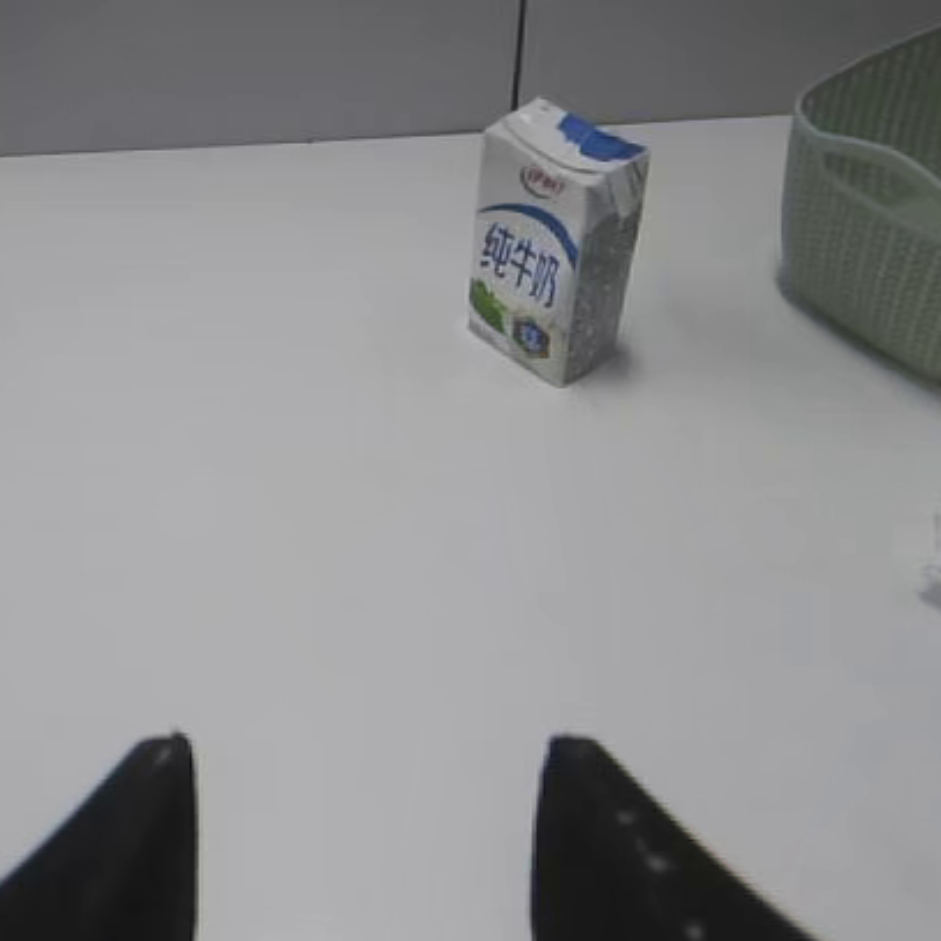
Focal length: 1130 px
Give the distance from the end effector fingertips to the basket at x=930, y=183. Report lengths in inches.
17.1 inches
